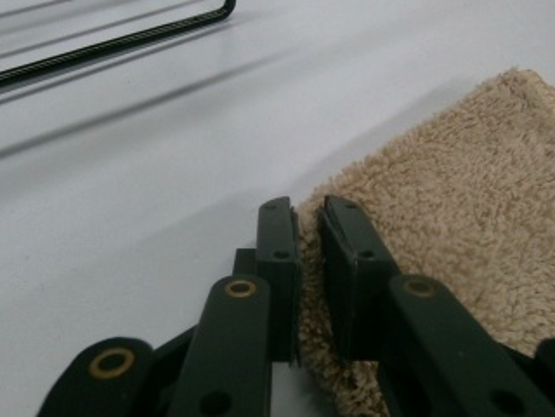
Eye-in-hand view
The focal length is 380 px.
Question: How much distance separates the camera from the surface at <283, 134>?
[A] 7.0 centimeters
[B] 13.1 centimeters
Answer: [B]

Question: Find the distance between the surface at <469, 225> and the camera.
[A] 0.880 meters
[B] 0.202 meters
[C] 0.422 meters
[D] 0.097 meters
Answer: [D]

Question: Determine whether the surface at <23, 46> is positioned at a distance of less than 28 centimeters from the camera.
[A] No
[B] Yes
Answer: [B]

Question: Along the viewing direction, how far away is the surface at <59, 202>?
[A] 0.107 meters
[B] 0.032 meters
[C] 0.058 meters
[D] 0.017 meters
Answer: [A]

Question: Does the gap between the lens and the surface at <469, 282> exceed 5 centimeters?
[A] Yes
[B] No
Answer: [A]

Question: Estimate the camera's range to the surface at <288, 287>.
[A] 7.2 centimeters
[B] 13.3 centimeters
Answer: [A]

